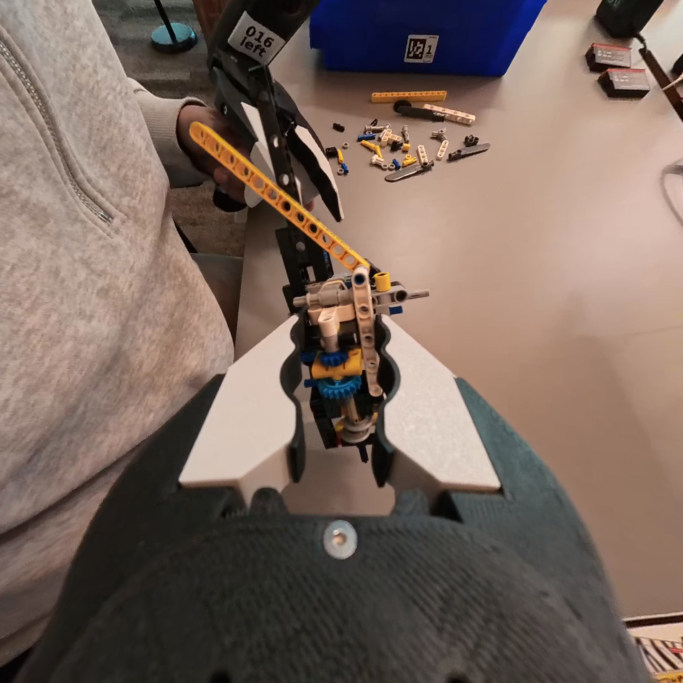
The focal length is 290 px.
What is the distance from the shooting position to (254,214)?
1.084 ft

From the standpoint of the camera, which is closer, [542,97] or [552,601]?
[552,601]

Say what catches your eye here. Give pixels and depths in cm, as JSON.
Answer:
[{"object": "long yellow beam", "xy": [273, 196], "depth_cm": 14.6}, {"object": "black beam", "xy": [279, 155], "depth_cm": 14.7}, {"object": "blue bin", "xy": [425, 33], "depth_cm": 37.6}, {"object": "lego assembly", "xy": [343, 354], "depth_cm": 13.5}]

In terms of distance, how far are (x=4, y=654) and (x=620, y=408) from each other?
1.650 feet

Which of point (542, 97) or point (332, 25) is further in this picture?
point (542, 97)

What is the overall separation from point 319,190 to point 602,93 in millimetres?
473

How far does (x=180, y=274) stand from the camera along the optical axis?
9.84 inches

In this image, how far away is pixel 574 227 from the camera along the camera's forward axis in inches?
12.98

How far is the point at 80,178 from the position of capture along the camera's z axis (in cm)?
16.2

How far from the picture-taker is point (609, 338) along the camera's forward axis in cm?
28.3

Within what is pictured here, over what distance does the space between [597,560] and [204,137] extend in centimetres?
19.1

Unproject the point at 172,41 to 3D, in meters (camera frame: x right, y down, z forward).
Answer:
(-0.894, -1.586, 1.514)

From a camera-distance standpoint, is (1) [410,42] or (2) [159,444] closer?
(2) [159,444]

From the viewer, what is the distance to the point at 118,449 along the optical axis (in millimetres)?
182

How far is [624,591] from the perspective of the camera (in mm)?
213

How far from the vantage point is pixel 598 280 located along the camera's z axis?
306 millimetres

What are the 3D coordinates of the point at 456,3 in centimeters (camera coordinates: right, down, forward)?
(13.9, -40.9, 34.7)

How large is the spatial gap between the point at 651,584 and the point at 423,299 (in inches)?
11.10
